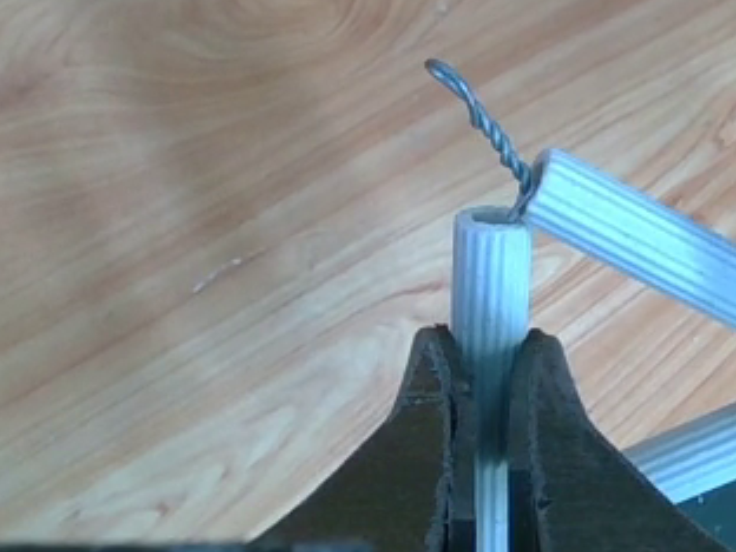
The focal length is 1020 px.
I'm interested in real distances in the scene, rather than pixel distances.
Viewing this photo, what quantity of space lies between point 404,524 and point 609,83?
0.212 metres

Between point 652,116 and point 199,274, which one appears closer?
point 199,274

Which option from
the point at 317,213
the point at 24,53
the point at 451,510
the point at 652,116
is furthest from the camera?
the point at 652,116

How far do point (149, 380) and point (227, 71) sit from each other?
7.0cm

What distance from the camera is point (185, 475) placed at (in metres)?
0.232

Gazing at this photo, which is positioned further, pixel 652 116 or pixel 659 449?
pixel 652 116

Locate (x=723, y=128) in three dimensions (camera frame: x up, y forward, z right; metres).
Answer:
(0.043, 0.287, 0.104)

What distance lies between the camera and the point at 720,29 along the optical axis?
0.934 feet

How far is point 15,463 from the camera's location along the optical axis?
219mm

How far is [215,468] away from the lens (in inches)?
9.25

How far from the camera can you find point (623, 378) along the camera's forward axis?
0.277 meters

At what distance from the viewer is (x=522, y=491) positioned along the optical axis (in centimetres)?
9.0

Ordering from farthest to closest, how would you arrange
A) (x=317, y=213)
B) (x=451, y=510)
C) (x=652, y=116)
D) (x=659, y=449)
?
(x=652, y=116)
(x=317, y=213)
(x=659, y=449)
(x=451, y=510)

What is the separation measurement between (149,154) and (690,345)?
15.8 centimetres

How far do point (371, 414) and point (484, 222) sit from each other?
0.408ft

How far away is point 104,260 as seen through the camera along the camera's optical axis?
0.224 meters

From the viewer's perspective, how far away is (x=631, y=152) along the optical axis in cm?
27.5

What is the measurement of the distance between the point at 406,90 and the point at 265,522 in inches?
4.19

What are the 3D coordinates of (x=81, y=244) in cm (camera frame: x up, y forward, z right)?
(0.7, 22.2, -5.9)

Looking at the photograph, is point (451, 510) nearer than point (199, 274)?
Yes

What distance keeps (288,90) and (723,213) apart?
13.4 cm

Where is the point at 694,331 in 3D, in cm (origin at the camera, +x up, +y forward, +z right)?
(-1.6, 28.6, 9.5)

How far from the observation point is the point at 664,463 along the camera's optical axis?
0.148 metres
